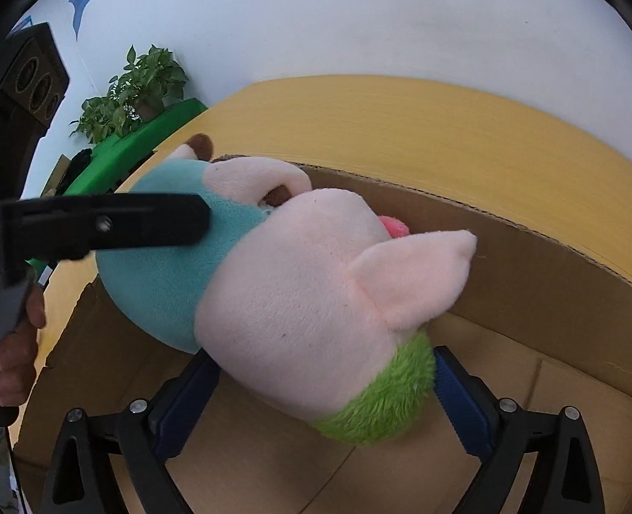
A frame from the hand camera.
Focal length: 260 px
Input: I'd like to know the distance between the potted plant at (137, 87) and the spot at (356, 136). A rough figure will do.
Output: 35 in
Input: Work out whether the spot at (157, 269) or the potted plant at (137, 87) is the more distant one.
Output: the potted plant at (137, 87)
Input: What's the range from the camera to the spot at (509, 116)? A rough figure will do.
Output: 11 in
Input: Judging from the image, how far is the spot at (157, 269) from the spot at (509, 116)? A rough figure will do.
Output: 18 in
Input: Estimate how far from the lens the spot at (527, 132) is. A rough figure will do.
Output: 9 in
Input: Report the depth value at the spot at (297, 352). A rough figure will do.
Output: 3 in
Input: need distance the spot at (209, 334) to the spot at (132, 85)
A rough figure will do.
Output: 40 in
